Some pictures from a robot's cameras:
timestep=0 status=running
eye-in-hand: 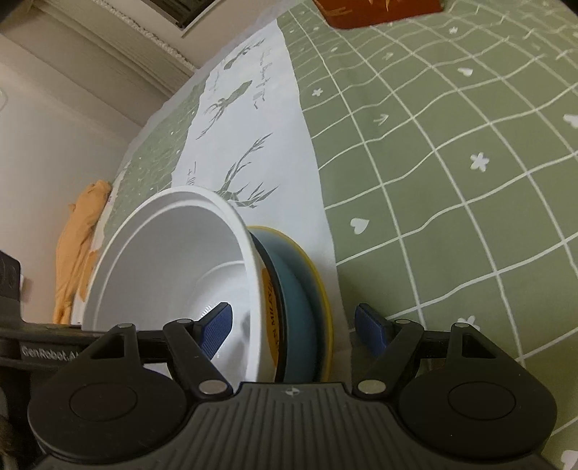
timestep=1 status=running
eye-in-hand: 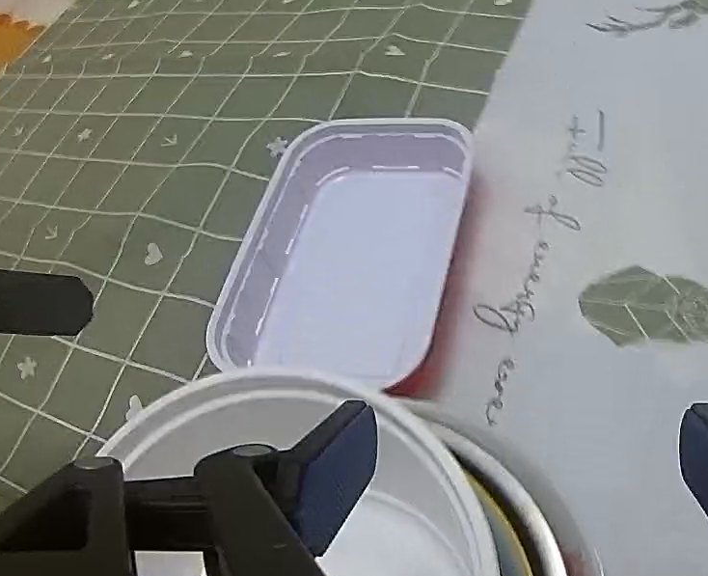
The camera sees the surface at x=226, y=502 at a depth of 0.089 meters.
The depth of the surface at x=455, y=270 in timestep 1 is 0.385 meters.
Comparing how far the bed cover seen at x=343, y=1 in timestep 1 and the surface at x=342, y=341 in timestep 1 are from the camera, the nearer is the surface at x=342, y=341 in timestep 1.
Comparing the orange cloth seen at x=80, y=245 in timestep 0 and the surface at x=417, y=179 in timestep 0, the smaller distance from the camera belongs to the surface at x=417, y=179 in timestep 0.
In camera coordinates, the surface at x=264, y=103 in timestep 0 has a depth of 0.369 meters.
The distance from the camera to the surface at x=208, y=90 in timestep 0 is 0.643 meters.
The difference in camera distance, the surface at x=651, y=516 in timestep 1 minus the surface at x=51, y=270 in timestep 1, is -0.195 meters.
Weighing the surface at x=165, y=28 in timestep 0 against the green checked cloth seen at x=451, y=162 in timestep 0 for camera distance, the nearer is the green checked cloth seen at x=451, y=162 in timestep 0.
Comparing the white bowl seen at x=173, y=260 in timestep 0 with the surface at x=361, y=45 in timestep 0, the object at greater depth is the surface at x=361, y=45 in timestep 0.
